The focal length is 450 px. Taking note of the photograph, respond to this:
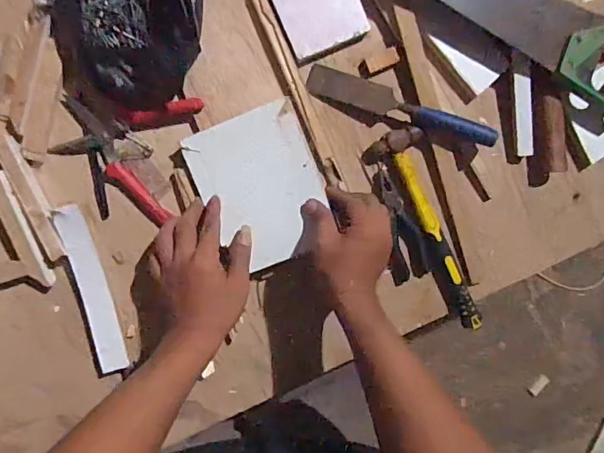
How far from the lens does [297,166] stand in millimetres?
524

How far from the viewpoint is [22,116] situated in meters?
0.526

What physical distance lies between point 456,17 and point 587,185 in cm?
30.8

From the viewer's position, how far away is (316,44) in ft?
1.798

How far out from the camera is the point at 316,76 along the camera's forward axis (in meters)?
0.561

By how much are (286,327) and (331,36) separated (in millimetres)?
380

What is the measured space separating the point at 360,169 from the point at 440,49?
0.613 ft

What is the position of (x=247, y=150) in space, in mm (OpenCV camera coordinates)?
(-64, -90, 531)

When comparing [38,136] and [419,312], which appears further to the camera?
[419,312]

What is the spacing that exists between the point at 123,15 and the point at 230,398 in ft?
1.568

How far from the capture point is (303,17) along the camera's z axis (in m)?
0.540

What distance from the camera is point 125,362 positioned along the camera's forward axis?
22.64 inches

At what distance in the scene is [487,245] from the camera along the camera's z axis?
1.985 feet

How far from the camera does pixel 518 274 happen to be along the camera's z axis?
607 mm

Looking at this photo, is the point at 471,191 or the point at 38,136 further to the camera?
the point at 471,191

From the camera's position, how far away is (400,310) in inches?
24.22

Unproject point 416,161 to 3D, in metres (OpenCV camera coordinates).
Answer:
(0.149, -0.084, 0.569)

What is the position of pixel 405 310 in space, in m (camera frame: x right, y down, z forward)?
(0.141, 0.113, 0.614)

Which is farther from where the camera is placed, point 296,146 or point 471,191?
point 471,191

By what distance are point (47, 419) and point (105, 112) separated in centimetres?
36.7

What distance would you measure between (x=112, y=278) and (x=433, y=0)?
51.9 centimetres
